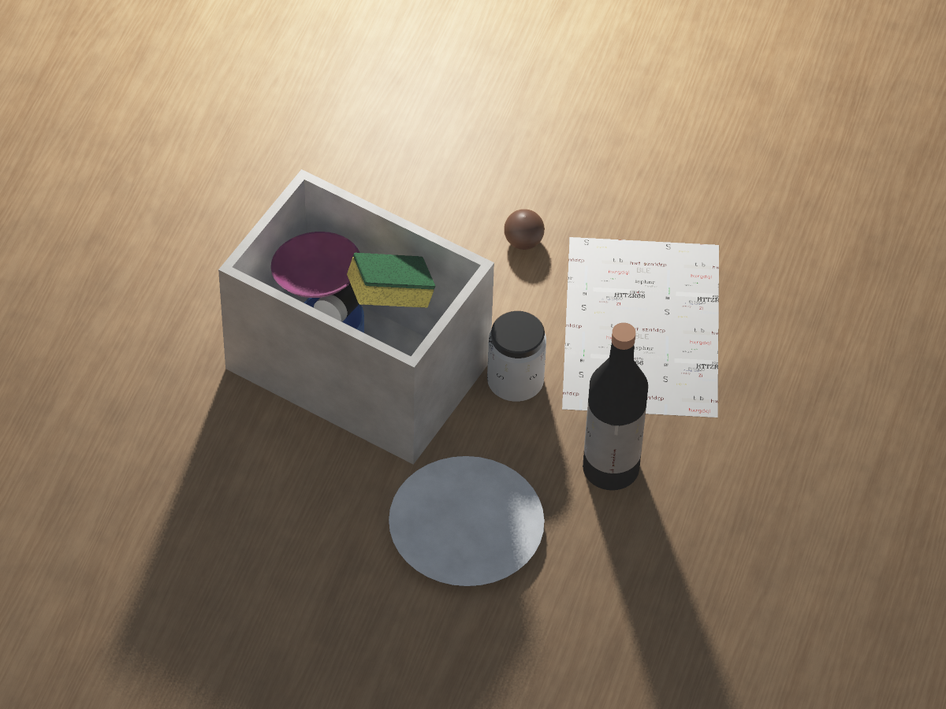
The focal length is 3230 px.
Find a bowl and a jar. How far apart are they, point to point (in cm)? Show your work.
Bowl: pixel (314, 264), depth ≈ 432.3 cm
Jar: pixel (516, 356), depth ≈ 428.9 cm
Offset across the image ≈ 29.7 cm
Depth offset = 432.3 - 428.9 = 3.4 cm
Total distance = √(offset across the image² + depth offset²) = √(29.7² + 3.4²) = 29.9 cm
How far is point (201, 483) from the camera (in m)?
4.286
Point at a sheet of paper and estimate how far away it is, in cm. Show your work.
Position in the image: (659, 313)
Opposite edges: (566, 323), (717, 330)
Span in the image = √((717 - 566)² + (330 - 323)²) = 151 px
True span ≈ 20.8 cm
Distance from the camera = focal length × true span / span in the image = 3230 × 20.8 / 151 = 444.9 cm
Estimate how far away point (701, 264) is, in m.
4.520
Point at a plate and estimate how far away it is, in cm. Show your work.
Position in the image: (466, 521)
Opposite edges: (389, 521), (543, 521)
Span in the image = 543 - 389 = 154 px
True span ≈ 20.3 cm
Distance from the camera = focal length × true span / span in the image = 3230 × 20.3 / 154 = 425.8 cm
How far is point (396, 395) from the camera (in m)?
4.204
